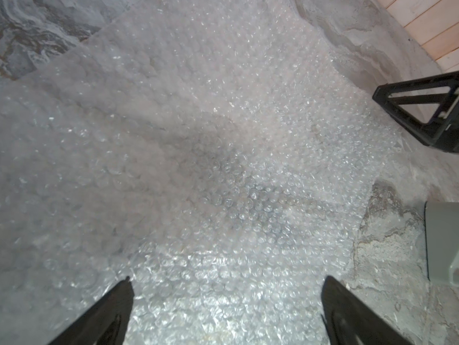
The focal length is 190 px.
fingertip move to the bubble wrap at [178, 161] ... 0.04 meters to the left; 0.03 meters up; 0.08 meters forward
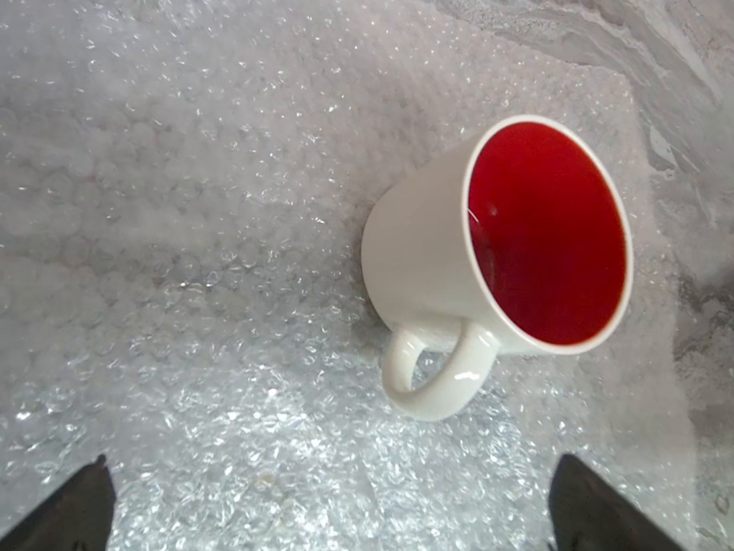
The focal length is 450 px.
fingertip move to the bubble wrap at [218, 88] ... 0.05 meters to the left; 0.05 meters up; 0.15 meters forward
